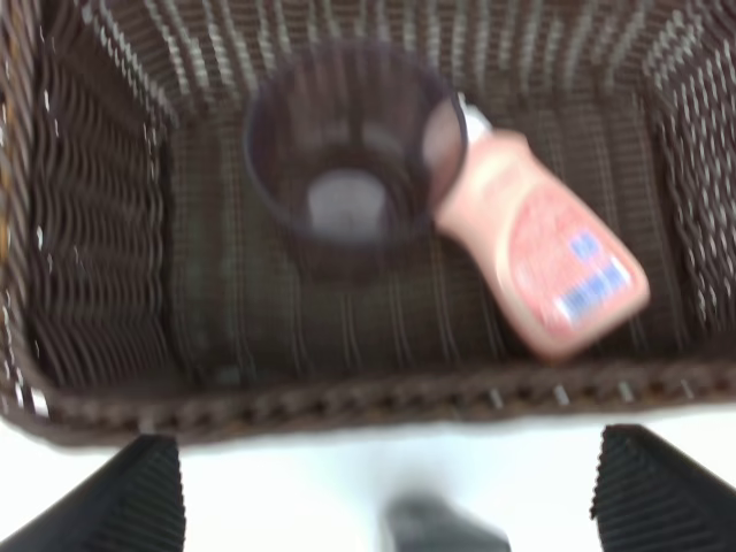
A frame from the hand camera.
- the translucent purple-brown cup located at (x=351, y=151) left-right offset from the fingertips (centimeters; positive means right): -1.3
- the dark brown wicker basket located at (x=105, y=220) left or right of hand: left
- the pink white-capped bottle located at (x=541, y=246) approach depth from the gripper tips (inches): 5.3
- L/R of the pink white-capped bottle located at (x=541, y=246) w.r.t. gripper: right
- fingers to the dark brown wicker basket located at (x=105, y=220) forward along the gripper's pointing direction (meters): 0.154
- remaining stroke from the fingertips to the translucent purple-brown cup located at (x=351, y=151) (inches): 8.4
